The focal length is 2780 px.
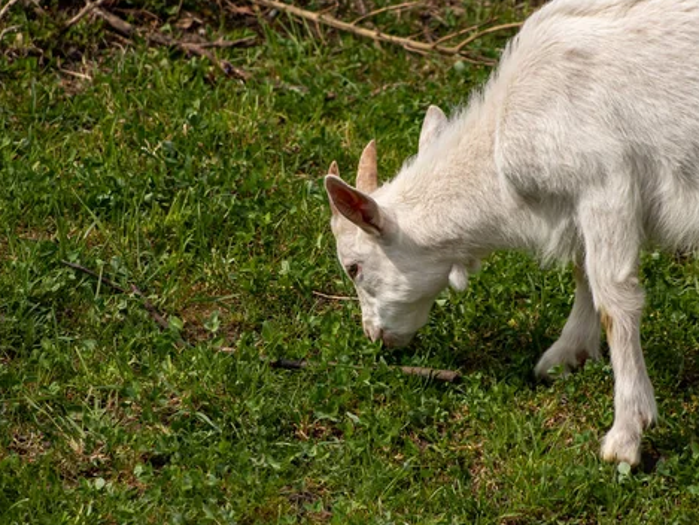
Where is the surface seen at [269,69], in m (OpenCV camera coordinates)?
(-0.47, -1.13, 16.31)

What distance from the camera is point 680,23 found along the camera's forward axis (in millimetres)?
10413

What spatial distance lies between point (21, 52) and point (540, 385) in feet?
16.8

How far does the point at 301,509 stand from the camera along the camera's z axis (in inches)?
415

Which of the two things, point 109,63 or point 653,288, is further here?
point 109,63

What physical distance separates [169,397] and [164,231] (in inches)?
87.2

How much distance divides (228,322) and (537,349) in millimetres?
1424

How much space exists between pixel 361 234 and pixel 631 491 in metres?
1.93

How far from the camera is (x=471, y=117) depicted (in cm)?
1140

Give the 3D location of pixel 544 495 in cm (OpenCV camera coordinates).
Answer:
(73, 87, 1039)

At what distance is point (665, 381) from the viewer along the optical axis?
11.9 metres

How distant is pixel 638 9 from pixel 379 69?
5.74 meters

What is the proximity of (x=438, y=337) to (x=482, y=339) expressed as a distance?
0.21m

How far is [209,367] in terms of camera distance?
11.8 metres

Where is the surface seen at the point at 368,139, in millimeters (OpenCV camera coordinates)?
(105, -666, 15067)

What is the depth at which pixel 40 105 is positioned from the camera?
15.3 m

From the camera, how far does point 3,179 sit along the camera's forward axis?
13924 mm

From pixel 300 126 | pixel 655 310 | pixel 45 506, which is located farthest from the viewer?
pixel 300 126

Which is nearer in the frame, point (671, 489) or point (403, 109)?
point (671, 489)

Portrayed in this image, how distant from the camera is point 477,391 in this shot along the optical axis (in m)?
11.6

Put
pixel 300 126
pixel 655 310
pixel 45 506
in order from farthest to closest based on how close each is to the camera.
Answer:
pixel 300 126 > pixel 655 310 > pixel 45 506

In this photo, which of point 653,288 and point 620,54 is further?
point 653,288

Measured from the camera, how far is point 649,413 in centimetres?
1080
